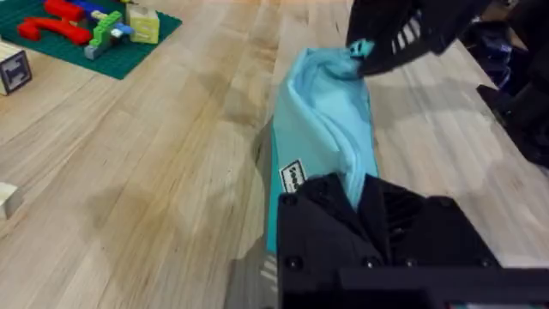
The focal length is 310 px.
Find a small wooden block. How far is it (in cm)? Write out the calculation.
Location: (15, 69)
Edges: (15, 45), (15, 89)
Size in the image = 89 - 45 = 44 px
Actual size: about 3.5 cm
Distance from the camera = focal length * actual size / size in the image = 310 * 3.5 / 44 = 24.7 cm
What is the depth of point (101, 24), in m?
0.307
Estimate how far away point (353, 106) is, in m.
0.229
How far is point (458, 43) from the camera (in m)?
0.760
